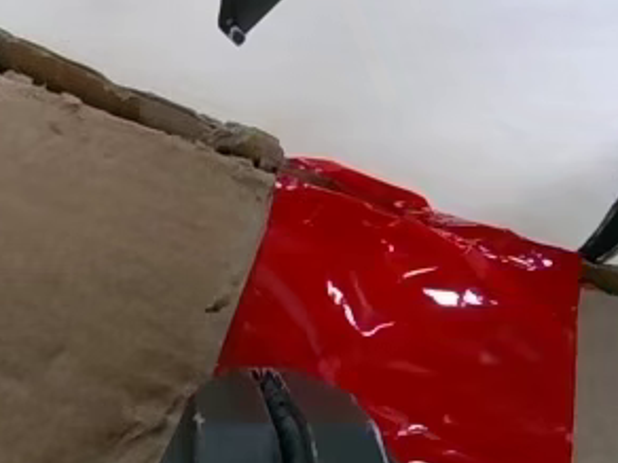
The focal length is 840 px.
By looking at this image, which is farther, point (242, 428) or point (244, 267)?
point (244, 267)

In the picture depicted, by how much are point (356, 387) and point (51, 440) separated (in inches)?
1.53

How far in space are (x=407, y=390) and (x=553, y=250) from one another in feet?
0.107

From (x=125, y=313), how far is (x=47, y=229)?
0.051 ft

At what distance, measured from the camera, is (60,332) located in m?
0.099

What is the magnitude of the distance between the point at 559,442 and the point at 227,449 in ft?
0.179

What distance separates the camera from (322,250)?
4.54 inches

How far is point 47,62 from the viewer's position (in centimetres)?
12.5

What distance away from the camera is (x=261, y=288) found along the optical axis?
0.110 meters

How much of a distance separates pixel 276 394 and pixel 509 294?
4.6cm

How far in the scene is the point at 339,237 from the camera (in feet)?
0.382

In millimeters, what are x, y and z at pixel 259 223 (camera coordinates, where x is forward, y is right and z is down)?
(115, -7, -1)

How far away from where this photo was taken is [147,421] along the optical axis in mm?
96

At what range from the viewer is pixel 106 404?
0.315 feet

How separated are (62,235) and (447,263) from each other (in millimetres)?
52

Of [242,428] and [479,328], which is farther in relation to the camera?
[479,328]

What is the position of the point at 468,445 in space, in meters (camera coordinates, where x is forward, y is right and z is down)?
(0.104, 0.020, 0.027)

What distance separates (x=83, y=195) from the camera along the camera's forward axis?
0.110 metres

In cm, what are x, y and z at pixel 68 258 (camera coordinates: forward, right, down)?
(10.5, -3.1, 0.3)

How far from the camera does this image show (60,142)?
11.3 centimetres
